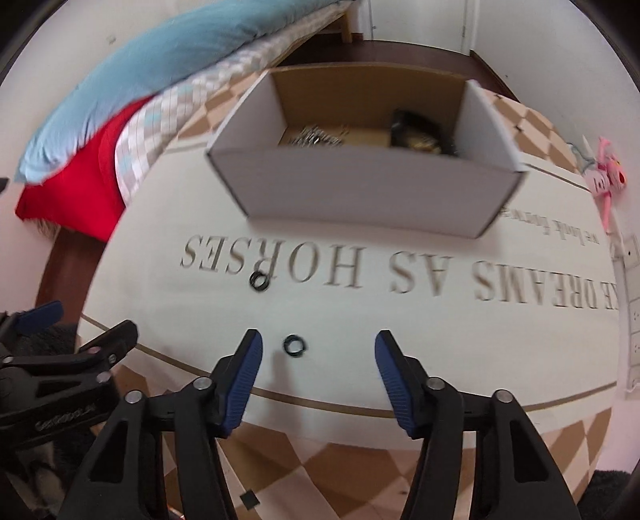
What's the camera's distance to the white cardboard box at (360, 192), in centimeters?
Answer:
About 14 centimeters.
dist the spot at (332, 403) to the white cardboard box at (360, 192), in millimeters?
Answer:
About 124 millimeters.
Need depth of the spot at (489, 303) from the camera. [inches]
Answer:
About 5 inches.
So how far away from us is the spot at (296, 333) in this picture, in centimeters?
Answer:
About 15 centimeters.
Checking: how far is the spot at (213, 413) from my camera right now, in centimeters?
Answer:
About 7 centimeters.
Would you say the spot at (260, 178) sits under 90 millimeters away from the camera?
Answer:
No.
